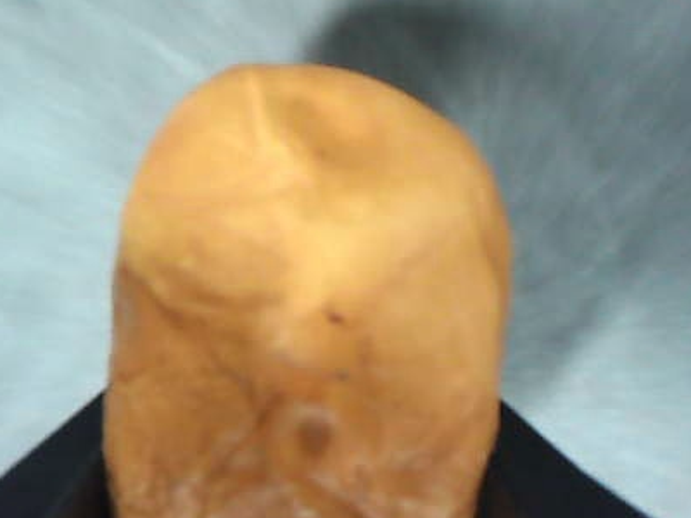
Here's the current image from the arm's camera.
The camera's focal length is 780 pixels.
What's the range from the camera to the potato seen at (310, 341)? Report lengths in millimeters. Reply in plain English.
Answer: The distance between the camera and the potato seen at (310, 341) comes out to 80 millimeters.
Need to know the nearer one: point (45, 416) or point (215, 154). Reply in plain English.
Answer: Looking at point (45, 416) and point (215, 154), the camera sits closer to point (215, 154).
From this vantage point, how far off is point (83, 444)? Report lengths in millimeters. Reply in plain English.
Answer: In this image, the depth of point (83, 444) is roughly 93 millimeters.
